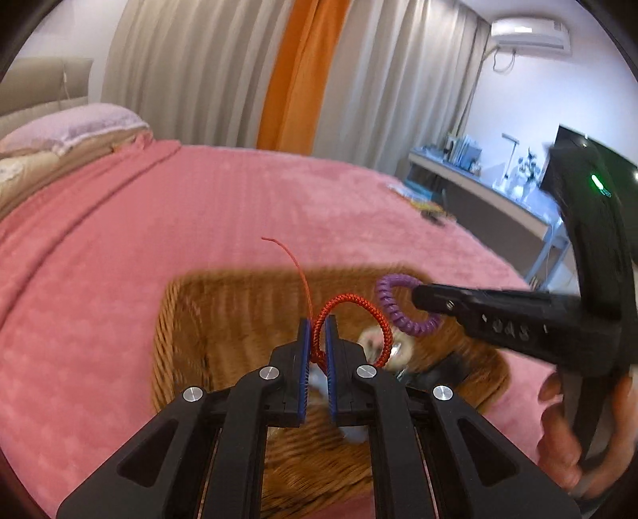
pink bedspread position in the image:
199,208
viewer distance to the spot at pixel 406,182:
178.2 centimetres.
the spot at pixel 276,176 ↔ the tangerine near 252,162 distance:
Not in view.
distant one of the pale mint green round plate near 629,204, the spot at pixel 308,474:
No pale mint green round plate in this image.
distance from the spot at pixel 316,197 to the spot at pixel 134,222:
44.3 centimetres.
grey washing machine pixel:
Not in the image.
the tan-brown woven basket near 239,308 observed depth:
21.1 centimetres.
